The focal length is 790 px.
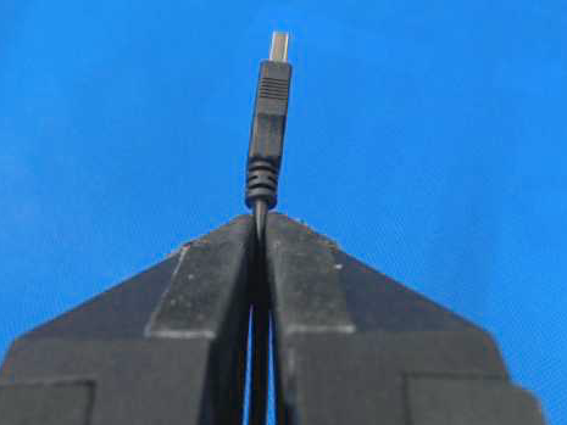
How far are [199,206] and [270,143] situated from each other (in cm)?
13.5

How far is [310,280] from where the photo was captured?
10.7cm

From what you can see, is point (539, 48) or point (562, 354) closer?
point (562, 354)

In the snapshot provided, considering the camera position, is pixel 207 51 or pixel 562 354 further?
pixel 207 51

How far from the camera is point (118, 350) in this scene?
8.0 centimetres

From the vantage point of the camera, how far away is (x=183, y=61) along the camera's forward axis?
1.101 feet

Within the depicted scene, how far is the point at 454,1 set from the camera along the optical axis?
0.353 meters

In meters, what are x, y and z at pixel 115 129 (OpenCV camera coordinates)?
(-0.068, -0.033, 0.318)

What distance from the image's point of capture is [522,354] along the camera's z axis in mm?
273

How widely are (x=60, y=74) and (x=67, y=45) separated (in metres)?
0.016

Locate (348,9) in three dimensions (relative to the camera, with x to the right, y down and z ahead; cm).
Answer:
(2.9, -9.0, 35.0)

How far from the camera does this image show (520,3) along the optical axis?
35.2 centimetres

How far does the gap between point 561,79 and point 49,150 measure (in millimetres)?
211

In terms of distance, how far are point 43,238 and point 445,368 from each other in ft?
0.782

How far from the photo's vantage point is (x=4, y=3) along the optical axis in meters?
0.356

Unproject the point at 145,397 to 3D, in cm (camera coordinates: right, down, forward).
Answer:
(-1.3, 1.7, 7.3)

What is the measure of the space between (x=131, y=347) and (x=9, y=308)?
0.215 meters

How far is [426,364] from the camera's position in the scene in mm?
80

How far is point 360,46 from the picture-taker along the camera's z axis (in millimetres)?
339

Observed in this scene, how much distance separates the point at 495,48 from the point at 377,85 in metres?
0.055
